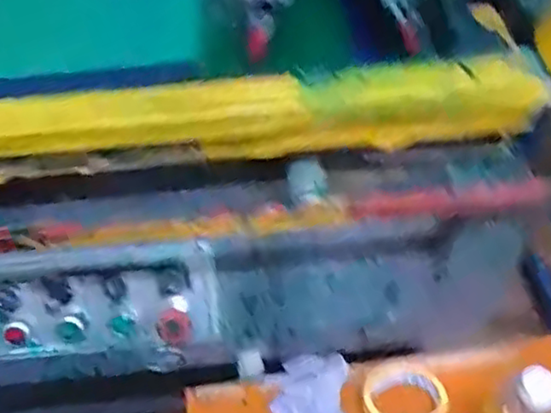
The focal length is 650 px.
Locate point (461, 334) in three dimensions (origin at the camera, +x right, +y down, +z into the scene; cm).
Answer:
(25.6, 17.6, 88.6)

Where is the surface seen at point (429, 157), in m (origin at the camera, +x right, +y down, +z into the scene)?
(0.153, -0.047, 0.655)

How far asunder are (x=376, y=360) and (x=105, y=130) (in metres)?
0.470

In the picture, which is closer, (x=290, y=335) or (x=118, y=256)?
(x=118, y=256)

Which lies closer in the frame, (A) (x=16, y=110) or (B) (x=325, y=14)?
(A) (x=16, y=110)

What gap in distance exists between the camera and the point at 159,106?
50.4 centimetres

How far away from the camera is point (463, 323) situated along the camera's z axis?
2.855 feet

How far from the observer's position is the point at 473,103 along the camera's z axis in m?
0.529

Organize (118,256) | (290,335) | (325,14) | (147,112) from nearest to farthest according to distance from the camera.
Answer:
1. (147,112)
2. (118,256)
3. (290,335)
4. (325,14)

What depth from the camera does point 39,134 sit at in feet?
1.661

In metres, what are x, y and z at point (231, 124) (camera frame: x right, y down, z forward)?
(-0.034, -0.063, 0.516)

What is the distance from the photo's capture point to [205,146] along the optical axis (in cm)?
53.5

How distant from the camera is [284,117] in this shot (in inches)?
20.48

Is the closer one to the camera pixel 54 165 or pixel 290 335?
pixel 54 165

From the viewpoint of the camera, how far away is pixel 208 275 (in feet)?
2.327

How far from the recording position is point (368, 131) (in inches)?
21.26

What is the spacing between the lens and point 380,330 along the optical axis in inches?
30.68

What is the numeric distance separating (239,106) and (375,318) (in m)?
0.358

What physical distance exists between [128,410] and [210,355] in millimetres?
567

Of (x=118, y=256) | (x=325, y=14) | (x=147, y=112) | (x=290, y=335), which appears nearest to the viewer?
(x=147, y=112)

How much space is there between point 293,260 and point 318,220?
159 mm

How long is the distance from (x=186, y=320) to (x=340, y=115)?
30.6 centimetres

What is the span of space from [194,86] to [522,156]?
0.324 meters
